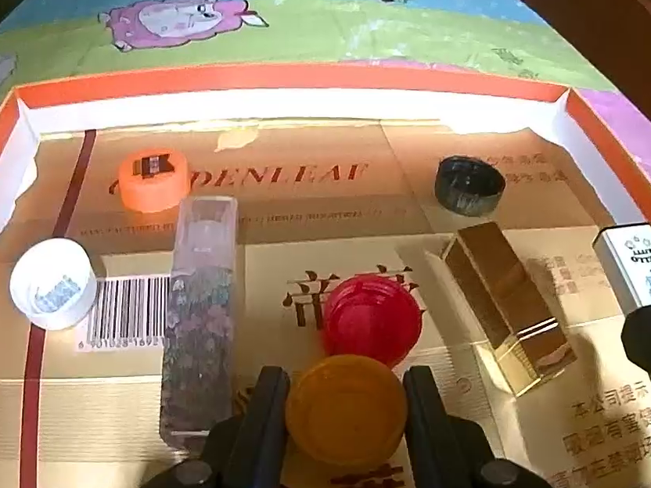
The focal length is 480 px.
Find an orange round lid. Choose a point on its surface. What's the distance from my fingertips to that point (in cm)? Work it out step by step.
Where the fingertips would meet: pixel (347, 381), depth ≈ 13.1 cm
Orange round lid: pixel (347, 407), depth ≈ 11.3 cm
Forward = object depth - fingertip depth = 11.3 - 13.1 = -1.8 cm
Right of the fingertips ≈ 0.0 cm
Down from the fingertips ≈ 0.2 cm
Total distance = sqrt(forward^2 + right^2 + down^2) = sqrt((-1.8)^2 + 0.0^2 + 0.2^2) = 1.8 cm
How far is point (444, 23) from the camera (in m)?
0.369
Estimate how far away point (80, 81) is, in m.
0.190
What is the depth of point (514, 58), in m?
0.347
